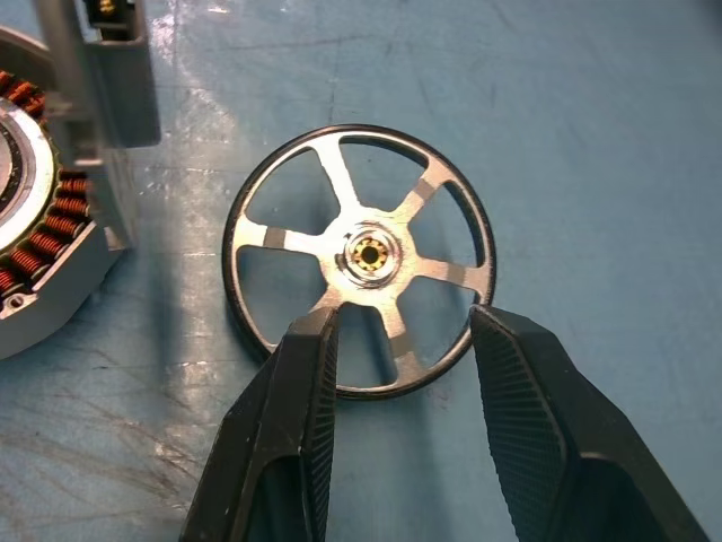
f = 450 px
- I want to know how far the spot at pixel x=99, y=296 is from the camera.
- In this image, the depth of the spot at pixel x=99, y=296 is roughly 13.2 cm.
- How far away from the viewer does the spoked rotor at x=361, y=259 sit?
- The depth of the spoked rotor at x=361, y=259 is 12.9 cm.
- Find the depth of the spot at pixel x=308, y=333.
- Measured from the camera, the spot at pixel x=308, y=333 is 8.3 cm away.
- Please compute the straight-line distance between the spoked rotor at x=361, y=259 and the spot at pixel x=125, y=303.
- A straight line from the spoked rotor at x=361, y=259 to the spot at pixel x=125, y=303 would be 7.2 cm long.
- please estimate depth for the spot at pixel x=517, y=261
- The spot at pixel x=517, y=261 lies at roughly 18.6 cm from the camera.
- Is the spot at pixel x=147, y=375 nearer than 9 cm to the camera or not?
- no
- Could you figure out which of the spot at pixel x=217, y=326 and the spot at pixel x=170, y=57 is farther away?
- Between the spot at pixel x=217, y=326 and the spot at pixel x=170, y=57, the greater distance from the camera belongs to the spot at pixel x=170, y=57.
